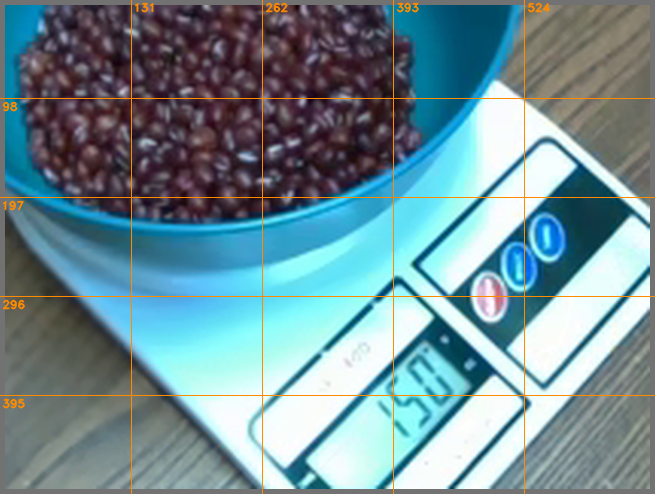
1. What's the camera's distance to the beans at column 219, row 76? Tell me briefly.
The camera is 295 millimetres from the beans at column 219, row 76.
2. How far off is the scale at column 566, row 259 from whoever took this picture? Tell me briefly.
Around 317 millimetres.
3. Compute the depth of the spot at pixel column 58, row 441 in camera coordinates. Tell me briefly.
Close to 308 millimetres.
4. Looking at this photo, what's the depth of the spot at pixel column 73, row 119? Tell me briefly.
Somewhere near 294 millimetres.
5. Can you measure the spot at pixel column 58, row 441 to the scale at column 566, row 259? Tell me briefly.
Somewhere around 170 millimetres.
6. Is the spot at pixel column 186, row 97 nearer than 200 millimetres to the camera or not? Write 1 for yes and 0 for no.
0
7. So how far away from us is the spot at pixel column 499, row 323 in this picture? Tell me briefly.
Depth: 307 millimetres.
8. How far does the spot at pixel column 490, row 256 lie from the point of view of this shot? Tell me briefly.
The depth is 315 millimetres.
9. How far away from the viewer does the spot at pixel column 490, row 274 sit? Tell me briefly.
I'd estimate 313 millimetres.
